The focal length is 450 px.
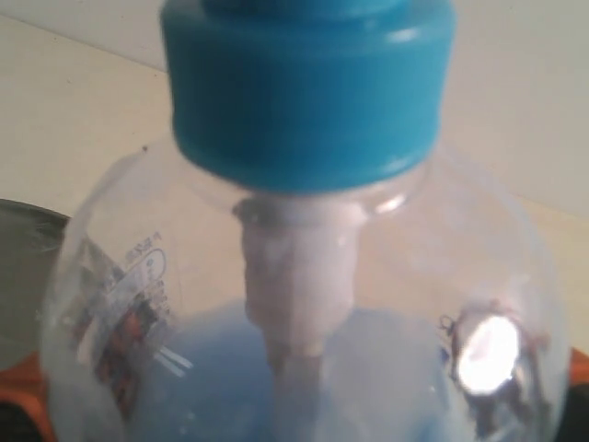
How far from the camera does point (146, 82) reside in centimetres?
47.7

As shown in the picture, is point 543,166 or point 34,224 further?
point 543,166

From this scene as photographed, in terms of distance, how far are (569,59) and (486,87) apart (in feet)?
0.217

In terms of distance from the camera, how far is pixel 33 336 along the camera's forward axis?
0.239 metres

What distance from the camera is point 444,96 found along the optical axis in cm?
42.8

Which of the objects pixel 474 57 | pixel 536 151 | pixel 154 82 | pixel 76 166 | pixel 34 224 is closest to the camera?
pixel 34 224

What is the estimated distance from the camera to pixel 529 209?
46.9cm

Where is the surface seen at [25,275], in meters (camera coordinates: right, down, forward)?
(-0.153, 0.042, 0.262)

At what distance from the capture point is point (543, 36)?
0.380 m

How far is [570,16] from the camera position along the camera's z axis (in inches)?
14.41

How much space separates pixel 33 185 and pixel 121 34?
0.218 meters

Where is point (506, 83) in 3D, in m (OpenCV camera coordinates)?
(0.191, -0.106, 0.409)

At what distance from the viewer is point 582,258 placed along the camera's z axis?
425 millimetres

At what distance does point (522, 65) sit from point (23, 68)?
459 millimetres

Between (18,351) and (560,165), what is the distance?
1.516 feet

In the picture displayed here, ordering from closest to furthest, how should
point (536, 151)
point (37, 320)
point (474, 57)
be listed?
1. point (37, 320)
2. point (474, 57)
3. point (536, 151)

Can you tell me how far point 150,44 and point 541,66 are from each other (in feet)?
1.222

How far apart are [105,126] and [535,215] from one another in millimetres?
422

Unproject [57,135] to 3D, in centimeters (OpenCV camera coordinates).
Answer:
(-19.4, -5.5, 37.8)

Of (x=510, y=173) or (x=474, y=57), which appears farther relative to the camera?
(x=510, y=173)

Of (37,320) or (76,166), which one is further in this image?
(76,166)

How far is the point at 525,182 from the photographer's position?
1.514ft

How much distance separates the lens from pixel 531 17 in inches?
14.71
